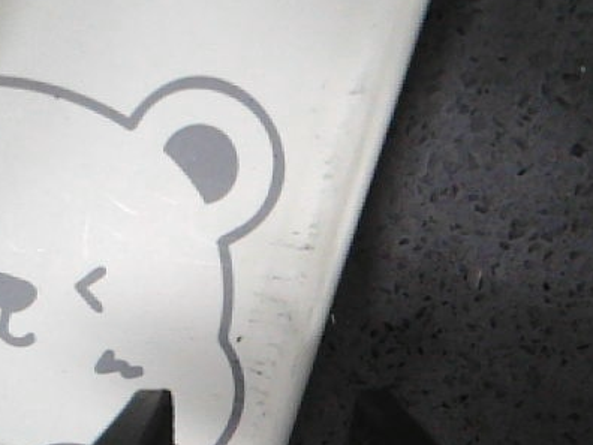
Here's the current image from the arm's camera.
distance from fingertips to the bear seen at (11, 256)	0.080 metres
